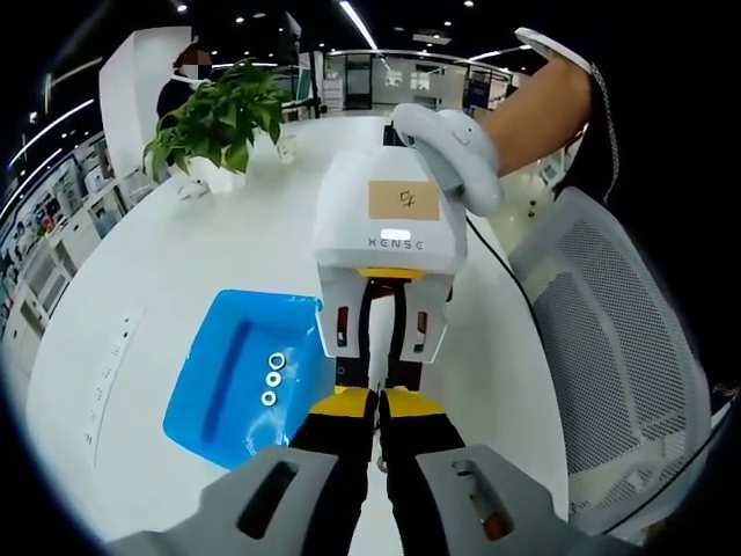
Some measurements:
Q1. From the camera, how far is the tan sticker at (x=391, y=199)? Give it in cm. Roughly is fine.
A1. I'd estimate 8 cm.

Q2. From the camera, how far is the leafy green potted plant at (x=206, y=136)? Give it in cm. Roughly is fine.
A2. I'd estimate 36 cm.

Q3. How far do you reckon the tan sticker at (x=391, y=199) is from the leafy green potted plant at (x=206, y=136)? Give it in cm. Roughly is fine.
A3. About 53 cm apart.

